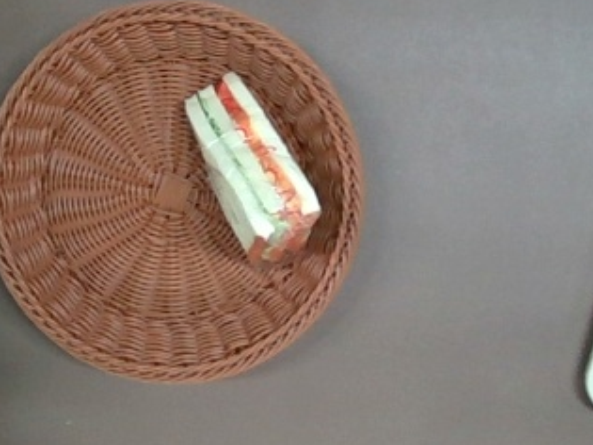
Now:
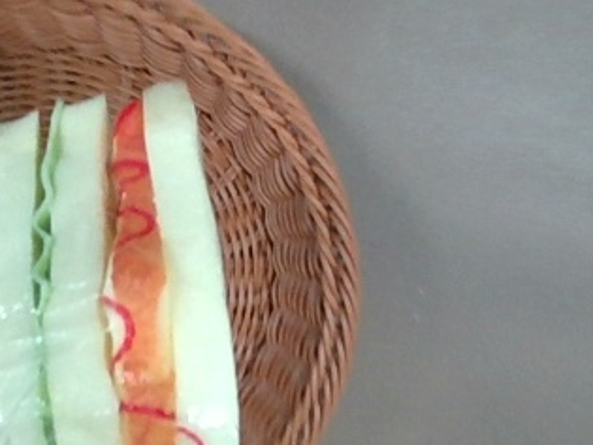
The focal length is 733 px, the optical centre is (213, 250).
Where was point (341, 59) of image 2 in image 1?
[314, 28]
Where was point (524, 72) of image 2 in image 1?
[420, 11]
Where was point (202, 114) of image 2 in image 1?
[243, 75]
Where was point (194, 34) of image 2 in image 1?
[234, 24]
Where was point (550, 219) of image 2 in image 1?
[460, 93]
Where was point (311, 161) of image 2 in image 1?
[312, 79]
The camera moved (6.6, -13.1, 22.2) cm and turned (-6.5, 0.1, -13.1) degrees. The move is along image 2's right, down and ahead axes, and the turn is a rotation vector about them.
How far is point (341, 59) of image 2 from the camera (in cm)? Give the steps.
Match in image 1: (314, 28)
Lens distortion: small
Without the rotation = (314, 28) rotated by (6.5, -0.1, 13.1) degrees = (376, -35)
Disparity in y = -35 − 59 = -94 px
Pixels from centre = -35 − 250 = -285 px
Depth = (focal length × move down − pixels from centre × move ahead) ÷ disparity = (733 × (-13.1) − (-285) × 22.2) ÷ (-94) = (-9602.3 − (-6327)) ÷ (-94) = -3275.3 ÷ (-94) = 34.8 cm
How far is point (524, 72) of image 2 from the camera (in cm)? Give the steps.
Match in image 1: (420, 11)
Lens distortion: small
Without the rotation = (420, 11) rotated by (6.5, -0.1, 13.1) degrees = (488, -28)
Disparity in y = -28 − 72 = -100 px
Pixels from centre = -28 − 250 = -278 px
Depth = (focal length × move down − pixels from centre × move ahead) ÷ disparity = (733 × (-13.1) − (-278) × 22.2) ÷ (-100) = (-9602.3 − (-6171.6)) ÷ (-100) = -3430.7 ÷ (-100) = 34.3 cm
